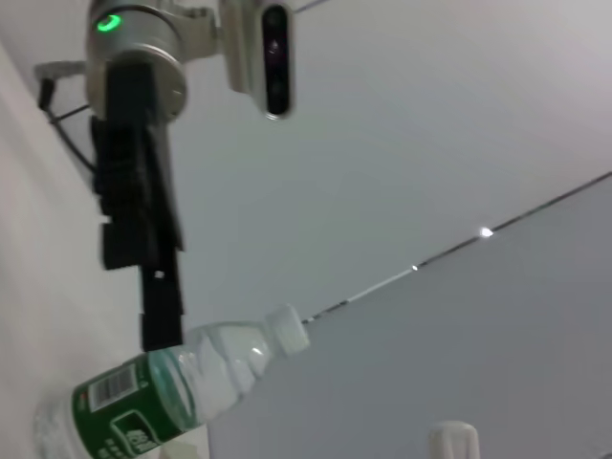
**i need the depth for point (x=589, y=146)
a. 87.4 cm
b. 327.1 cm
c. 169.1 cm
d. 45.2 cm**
a

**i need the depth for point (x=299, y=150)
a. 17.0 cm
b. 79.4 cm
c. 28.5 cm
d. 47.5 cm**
b

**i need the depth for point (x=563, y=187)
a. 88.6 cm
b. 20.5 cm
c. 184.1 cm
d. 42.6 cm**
a

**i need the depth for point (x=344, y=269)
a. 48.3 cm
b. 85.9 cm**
b

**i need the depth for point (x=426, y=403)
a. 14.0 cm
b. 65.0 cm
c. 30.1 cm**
b

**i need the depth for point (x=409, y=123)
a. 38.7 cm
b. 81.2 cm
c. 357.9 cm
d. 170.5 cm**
b

